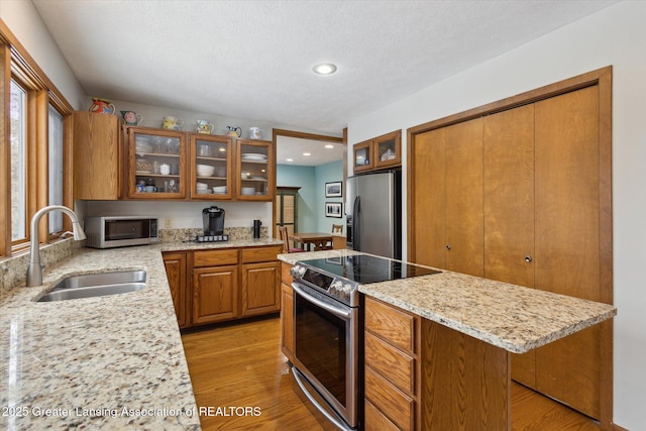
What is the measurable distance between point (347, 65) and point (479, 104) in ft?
3.56

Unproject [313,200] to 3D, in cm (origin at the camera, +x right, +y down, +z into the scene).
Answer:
(-26, -41, 866)

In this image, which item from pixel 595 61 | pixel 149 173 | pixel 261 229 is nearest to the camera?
pixel 595 61

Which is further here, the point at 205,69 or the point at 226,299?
the point at 226,299

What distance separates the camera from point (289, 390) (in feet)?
7.16

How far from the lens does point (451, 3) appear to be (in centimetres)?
176

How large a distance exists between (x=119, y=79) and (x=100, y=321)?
2.51m

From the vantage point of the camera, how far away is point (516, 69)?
2.25 metres

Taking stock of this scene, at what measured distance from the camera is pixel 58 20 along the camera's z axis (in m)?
1.92

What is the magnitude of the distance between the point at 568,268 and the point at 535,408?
0.91 m

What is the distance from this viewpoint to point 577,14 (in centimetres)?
186

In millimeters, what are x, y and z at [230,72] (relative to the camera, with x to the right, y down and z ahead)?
(-757, -1175, 2609)

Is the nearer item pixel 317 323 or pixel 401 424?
pixel 401 424

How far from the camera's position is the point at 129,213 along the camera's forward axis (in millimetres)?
3414

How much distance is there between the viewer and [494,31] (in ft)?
6.68

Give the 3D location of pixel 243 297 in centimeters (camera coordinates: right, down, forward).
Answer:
(-84, 87, 339)

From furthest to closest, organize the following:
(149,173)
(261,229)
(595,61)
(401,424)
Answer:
(261,229)
(149,173)
(595,61)
(401,424)

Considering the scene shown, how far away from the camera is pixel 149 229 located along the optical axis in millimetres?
3244

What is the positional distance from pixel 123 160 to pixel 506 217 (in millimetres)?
3428

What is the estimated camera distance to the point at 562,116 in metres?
2.02

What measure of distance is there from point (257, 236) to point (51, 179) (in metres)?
2.07

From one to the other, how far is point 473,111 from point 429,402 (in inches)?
85.3

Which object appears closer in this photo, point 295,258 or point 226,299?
point 295,258
